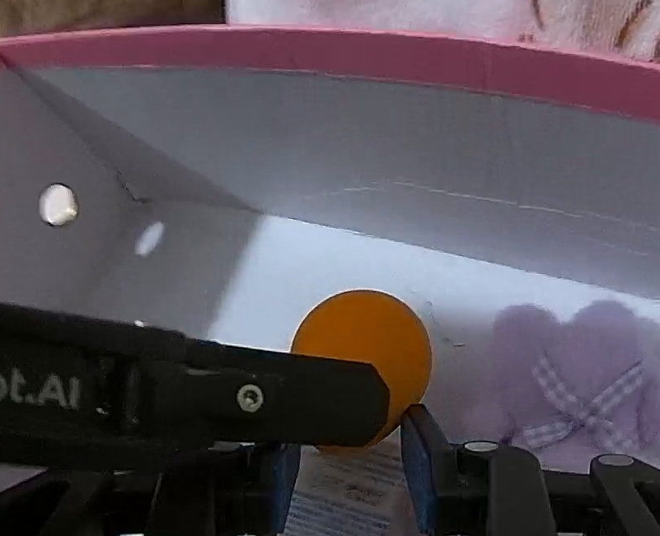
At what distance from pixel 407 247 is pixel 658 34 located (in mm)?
119

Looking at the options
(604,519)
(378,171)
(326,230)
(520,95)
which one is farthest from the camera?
(326,230)

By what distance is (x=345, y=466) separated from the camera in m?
0.17

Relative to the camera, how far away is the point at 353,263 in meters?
0.23

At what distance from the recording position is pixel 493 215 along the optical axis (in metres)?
0.17

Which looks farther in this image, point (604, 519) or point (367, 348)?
point (367, 348)

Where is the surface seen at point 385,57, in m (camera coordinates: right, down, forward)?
(0.012, -0.046, 0.128)

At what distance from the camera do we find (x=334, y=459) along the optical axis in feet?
0.57

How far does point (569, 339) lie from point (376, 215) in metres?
0.08

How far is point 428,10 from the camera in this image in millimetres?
162

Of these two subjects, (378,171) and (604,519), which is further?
(378,171)

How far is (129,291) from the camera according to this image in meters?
0.26

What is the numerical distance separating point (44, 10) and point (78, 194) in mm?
84

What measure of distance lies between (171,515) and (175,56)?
4.90 inches

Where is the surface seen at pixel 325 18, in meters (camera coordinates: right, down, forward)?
(-0.002, -0.078, 0.182)

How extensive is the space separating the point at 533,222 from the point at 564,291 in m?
0.04

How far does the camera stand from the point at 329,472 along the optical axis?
6.83 inches

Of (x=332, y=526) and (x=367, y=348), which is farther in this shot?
(x=332, y=526)

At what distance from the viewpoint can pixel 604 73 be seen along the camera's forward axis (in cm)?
10.6

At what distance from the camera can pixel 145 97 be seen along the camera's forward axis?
18.7 centimetres

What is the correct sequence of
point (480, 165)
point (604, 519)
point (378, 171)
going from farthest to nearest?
1. point (378, 171)
2. point (480, 165)
3. point (604, 519)

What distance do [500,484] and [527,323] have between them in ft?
0.30

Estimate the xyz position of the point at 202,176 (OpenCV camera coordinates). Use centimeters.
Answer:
(-5.0, -3.6, 23.3)
